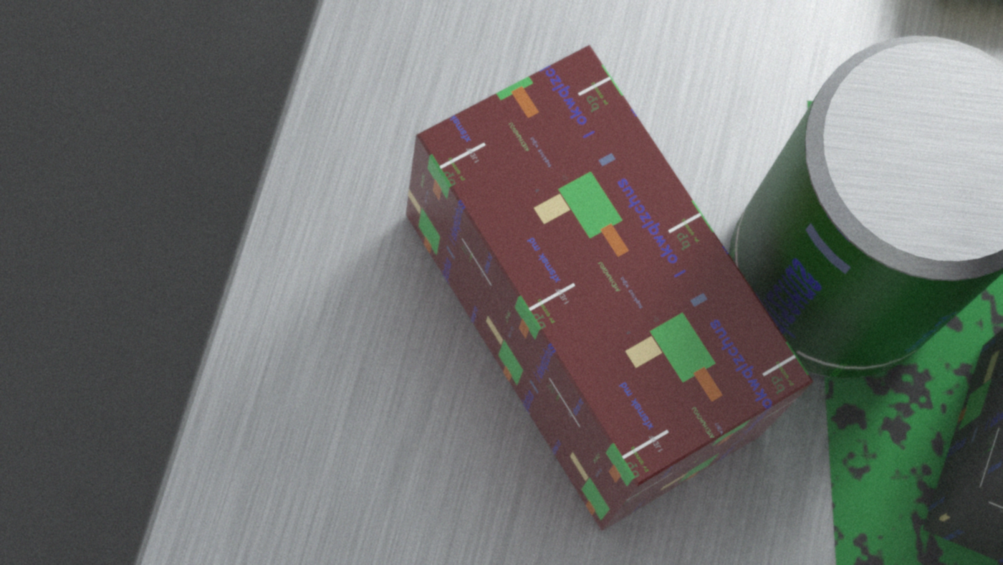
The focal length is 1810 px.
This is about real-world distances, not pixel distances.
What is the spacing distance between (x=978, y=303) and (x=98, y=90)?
3.179 feet

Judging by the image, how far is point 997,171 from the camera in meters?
0.51

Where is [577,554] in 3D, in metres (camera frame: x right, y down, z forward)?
(0.024, 0.086, 0.571)

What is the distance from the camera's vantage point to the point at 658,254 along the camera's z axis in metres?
0.53

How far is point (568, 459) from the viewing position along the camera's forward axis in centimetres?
56.6

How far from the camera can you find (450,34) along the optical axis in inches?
24.57

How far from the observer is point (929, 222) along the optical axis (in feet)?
1.63

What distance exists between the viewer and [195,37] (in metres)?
1.46

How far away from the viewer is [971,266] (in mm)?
496

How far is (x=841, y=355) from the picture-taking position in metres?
0.57

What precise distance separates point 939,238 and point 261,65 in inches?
40.30

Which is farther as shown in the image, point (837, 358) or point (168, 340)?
point (168, 340)

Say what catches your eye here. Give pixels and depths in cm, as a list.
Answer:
- box (598,285): 52.7 cm

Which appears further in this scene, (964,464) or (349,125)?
(349,125)

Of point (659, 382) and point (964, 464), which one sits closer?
point (659, 382)

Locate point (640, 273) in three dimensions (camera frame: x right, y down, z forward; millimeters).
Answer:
(41, -3, 529)

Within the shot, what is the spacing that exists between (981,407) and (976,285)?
7.6 cm

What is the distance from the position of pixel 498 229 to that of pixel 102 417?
0.88m
